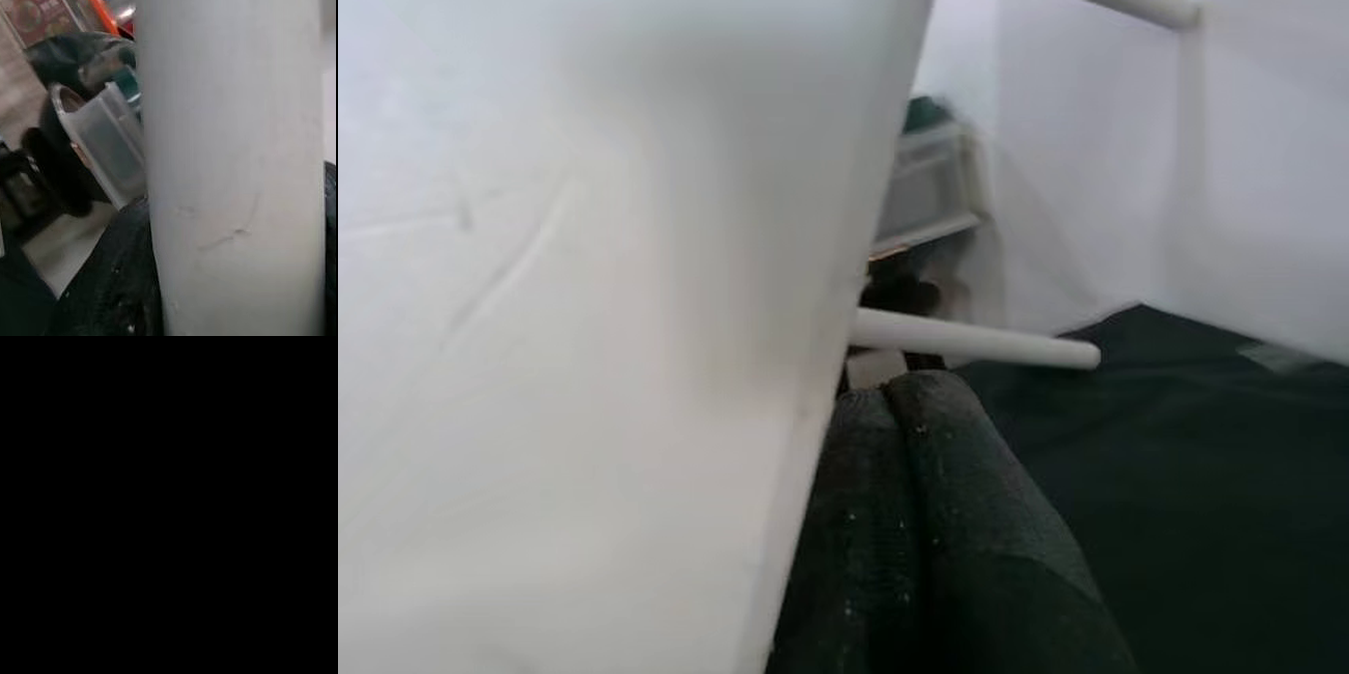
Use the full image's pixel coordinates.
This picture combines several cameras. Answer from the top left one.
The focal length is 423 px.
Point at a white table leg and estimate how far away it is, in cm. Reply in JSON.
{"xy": [226, 114], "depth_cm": 5.8}
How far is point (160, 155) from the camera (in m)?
0.07
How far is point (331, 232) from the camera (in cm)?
6.7
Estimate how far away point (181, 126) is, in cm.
6.1
